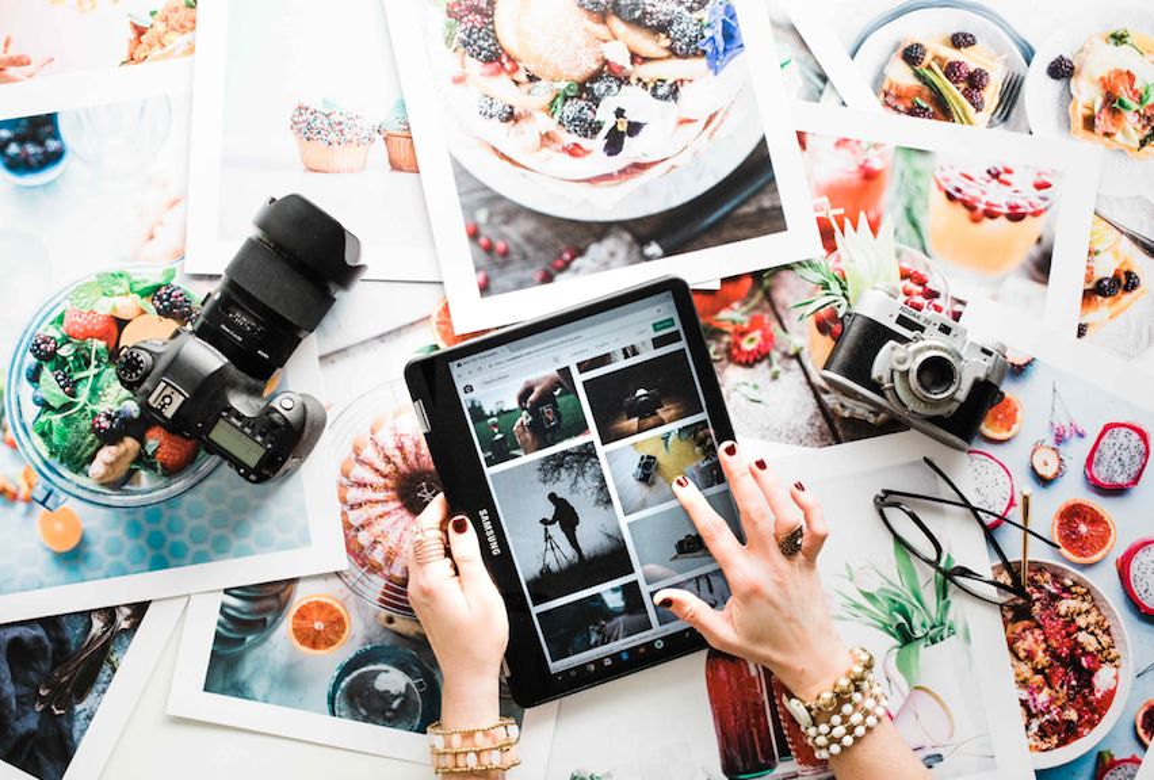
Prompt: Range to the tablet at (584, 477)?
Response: 0.659 metres

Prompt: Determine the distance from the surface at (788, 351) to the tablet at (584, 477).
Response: 0.198 metres

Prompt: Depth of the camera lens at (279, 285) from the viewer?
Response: 0.634 metres

